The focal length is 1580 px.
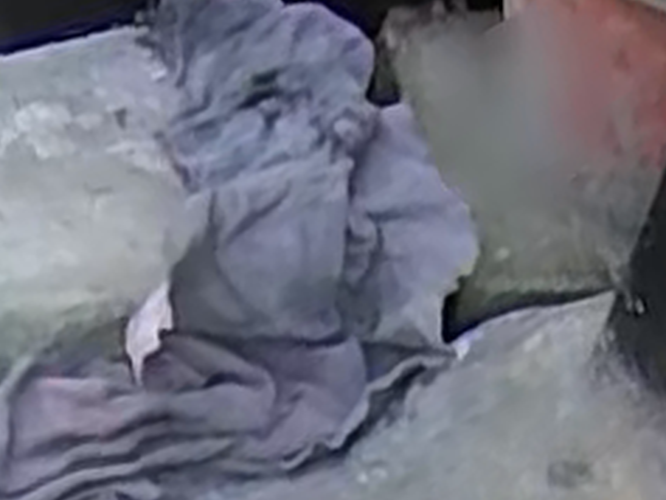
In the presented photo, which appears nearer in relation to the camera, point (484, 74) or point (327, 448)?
point (327, 448)

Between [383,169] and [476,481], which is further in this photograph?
[383,169]

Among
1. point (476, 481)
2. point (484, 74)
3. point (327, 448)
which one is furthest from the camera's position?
point (484, 74)

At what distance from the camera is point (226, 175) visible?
2.146 ft

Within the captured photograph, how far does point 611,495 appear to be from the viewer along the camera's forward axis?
53.6 cm

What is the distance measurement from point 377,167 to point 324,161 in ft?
0.084

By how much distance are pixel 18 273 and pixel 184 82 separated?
146 mm

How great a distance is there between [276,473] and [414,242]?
112 mm

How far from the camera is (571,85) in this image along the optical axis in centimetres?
65.5

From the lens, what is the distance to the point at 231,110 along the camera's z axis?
27.55 inches

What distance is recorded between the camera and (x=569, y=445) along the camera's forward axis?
0.559m

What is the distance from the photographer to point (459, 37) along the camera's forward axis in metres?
0.729

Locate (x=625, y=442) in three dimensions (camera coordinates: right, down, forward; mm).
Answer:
(99, 66, 545)

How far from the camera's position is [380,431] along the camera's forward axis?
0.637 meters

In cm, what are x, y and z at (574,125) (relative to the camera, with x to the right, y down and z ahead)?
(9.9, -5.1, 66.5)

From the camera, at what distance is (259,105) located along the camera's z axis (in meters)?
0.694

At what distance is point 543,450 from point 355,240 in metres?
0.131

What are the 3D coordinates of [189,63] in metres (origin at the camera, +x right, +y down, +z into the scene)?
(-0.067, -0.088, 0.740)

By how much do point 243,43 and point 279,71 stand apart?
0.146 feet

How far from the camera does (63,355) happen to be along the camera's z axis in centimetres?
60.4

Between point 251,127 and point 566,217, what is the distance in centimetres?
14.6

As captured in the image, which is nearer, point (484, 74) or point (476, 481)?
point (476, 481)

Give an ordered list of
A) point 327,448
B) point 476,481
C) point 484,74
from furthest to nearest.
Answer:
point 484,74 → point 327,448 → point 476,481
